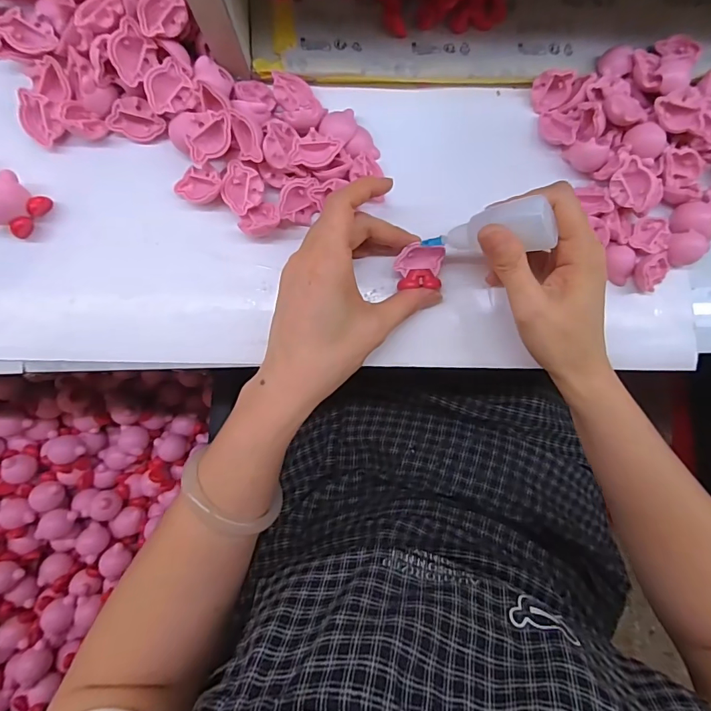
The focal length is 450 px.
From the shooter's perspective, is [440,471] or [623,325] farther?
[440,471]

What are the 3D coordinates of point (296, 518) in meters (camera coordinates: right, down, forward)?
(-0.051, 0.148, 0.447)

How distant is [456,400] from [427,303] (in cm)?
14.7

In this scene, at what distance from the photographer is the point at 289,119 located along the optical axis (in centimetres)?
30.3

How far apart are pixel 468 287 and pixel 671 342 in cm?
16.6

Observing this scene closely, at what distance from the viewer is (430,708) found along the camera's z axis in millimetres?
222

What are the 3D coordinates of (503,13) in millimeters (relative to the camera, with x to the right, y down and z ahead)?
(115, -267, 307)

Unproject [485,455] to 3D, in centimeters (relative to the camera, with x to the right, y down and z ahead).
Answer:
(12.0, 8.9, 40.6)

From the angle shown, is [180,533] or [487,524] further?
[487,524]

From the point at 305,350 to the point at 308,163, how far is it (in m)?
0.132

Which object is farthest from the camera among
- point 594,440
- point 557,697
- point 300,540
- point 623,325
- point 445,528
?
point 300,540

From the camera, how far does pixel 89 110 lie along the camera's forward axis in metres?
0.304

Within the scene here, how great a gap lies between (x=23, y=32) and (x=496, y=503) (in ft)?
1.629

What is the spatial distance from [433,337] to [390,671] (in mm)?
187

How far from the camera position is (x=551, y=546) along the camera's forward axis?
391mm

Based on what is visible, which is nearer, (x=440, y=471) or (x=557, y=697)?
(x=557, y=697)

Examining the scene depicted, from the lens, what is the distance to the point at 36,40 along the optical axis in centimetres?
30.3

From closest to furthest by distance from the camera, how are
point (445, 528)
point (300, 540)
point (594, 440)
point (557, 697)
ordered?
point (557, 697)
point (594, 440)
point (445, 528)
point (300, 540)

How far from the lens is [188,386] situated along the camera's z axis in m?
0.559

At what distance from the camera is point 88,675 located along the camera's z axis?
302 millimetres

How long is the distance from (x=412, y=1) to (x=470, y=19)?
47 millimetres

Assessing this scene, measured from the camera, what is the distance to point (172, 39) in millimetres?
287

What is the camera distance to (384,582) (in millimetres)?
279
